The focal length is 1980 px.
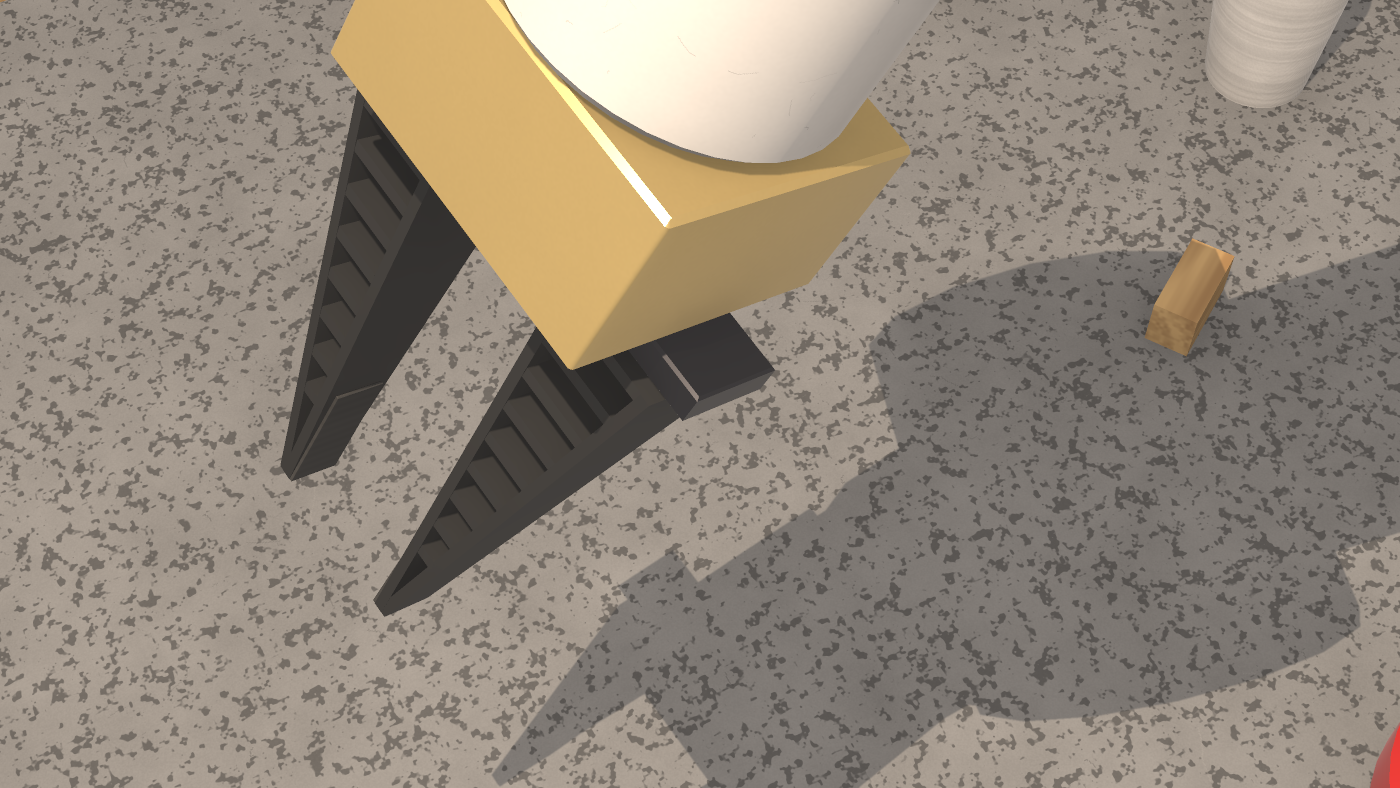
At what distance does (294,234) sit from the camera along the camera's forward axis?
87.2cm

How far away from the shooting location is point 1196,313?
2.662 feet

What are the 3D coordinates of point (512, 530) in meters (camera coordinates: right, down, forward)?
(-0.034, 0.025, 0.359)

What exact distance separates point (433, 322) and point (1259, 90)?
0.384 metres

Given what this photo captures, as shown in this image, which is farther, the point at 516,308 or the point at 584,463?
the point at 516,308

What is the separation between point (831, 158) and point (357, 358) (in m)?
0.111

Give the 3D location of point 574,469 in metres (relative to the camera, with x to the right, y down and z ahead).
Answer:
(-0.021, 0.012, 0.327)

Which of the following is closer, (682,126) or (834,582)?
(682,126)

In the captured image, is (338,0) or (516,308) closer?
(516,308)

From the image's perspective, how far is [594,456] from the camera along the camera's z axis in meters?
0.325

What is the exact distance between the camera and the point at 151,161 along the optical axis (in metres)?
0.897

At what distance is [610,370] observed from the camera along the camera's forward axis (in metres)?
0.308

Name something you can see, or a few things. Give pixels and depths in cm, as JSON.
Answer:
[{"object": "block", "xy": [1189, 297], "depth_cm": 81.6}]

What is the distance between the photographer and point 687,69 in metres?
0.265

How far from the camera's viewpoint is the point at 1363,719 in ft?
2.414

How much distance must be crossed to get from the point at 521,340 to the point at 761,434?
11.2cm

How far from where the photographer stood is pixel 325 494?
0.797 m

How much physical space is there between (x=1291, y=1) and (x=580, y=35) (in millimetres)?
642
